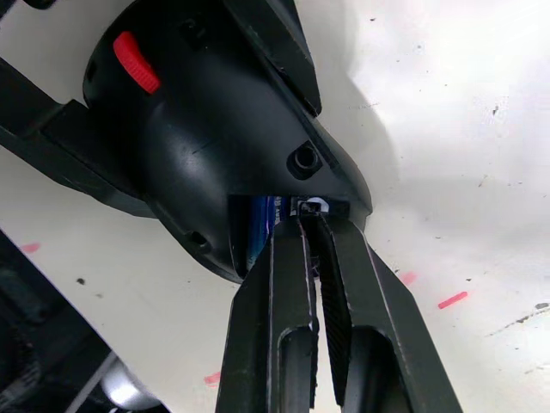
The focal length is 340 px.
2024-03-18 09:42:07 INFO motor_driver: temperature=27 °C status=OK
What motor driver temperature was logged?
27 °C
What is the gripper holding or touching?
It seems to be at the end of a blue, battery-like object.
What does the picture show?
A black gripper works at an opening in a black plastic device on a marked white surface.
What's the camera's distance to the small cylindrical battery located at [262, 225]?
0.106 m
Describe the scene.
A black gripper reaches into an opening in a rounded black plastic device, where something blue and shiny is visible. The device has a red ridged part and rests on a white, scuffed surface with several red or pink marks. Another dark object with a shiny metallic part is at the lower left.
